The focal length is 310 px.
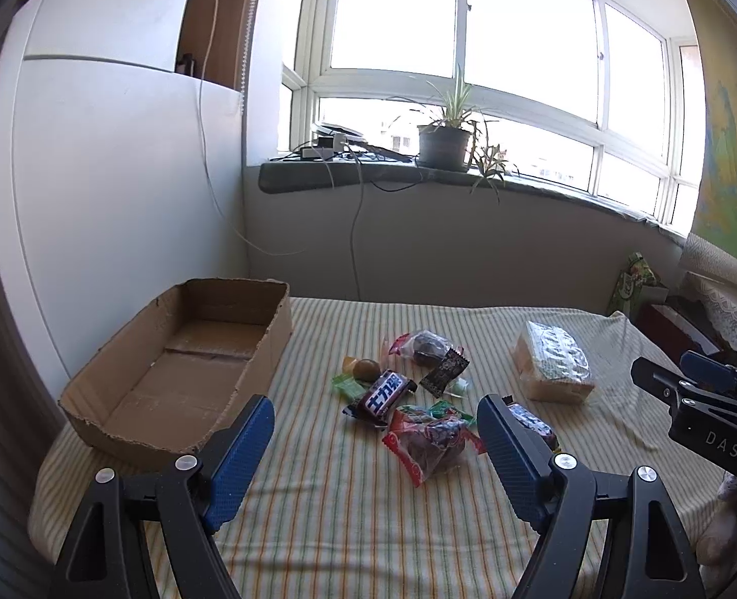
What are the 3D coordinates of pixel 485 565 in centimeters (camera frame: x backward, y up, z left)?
(-14.1, -17.6, -7.7)

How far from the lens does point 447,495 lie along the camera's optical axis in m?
0.197

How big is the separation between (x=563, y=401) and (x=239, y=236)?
762 mm

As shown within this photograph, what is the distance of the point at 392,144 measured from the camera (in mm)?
1354

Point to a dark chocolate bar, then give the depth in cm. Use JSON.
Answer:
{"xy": [385, 391], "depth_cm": 27.8}

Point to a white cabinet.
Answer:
(102, 206)

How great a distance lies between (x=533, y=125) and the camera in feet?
4.151

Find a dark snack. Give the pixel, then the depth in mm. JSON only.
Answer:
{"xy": [425, 346], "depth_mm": 337}

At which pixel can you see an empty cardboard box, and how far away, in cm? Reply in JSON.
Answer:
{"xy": [179, 373], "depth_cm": 29.3}

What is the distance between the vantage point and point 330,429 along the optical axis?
0.836 feet

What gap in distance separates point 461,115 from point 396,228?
1.173 feet

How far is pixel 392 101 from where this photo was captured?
1269 millimetres

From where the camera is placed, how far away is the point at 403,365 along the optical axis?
343mm

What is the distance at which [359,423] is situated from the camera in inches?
10.44

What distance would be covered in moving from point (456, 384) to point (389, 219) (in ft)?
1.738

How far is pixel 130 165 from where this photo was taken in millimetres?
311

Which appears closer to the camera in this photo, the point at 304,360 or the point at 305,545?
the point at 305,545

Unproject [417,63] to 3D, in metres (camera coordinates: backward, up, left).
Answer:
(-1.180, 1.134, -0.222)

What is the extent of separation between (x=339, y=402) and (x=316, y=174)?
23.10 inches

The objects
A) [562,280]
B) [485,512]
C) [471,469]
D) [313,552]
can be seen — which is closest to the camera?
[313,552]

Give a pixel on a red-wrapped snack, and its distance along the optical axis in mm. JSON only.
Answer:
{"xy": [428, 442], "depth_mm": 216}

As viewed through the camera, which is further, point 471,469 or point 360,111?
point 360,111

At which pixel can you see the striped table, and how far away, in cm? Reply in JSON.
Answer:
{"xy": [331, 511], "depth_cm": 18.3}
